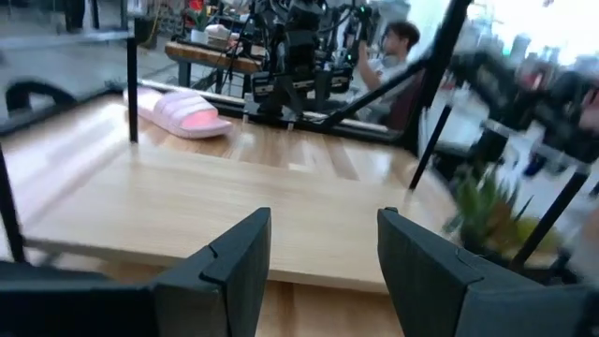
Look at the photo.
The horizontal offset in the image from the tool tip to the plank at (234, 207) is 3.2 inches to the left.
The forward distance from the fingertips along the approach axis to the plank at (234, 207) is 7.5 inches.
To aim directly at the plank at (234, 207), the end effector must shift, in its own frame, down.
